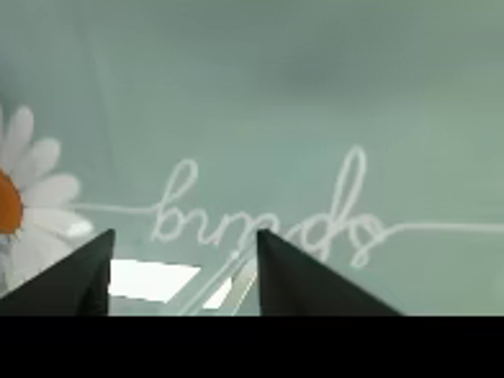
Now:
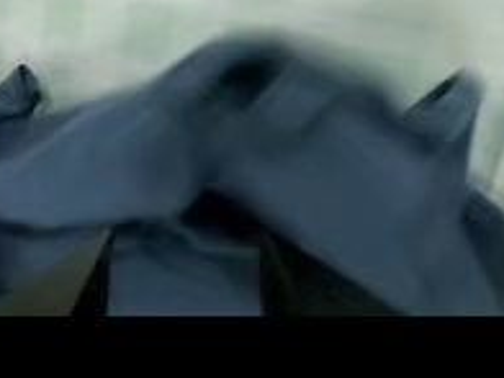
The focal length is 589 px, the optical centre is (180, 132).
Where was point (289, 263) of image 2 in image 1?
on the gripper
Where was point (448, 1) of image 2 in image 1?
out of view
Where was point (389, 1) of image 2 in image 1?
out of view
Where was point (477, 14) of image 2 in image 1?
out of view
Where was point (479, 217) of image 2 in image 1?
out of view
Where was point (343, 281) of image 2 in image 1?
on the gripper
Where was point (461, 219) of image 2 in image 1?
out of view
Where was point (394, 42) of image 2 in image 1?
out of view
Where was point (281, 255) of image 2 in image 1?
on the gripper
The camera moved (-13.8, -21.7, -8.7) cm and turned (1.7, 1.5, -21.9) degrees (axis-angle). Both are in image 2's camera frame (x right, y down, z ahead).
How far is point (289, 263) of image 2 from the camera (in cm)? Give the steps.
Same point in image 1: it moves with the camera, so can't triangulate
Depth by eye: about 16.4 cm
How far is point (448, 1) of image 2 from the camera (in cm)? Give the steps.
Same point in image 1: out of view, so can't triangulate
Depth by eye: about 30.0 cm
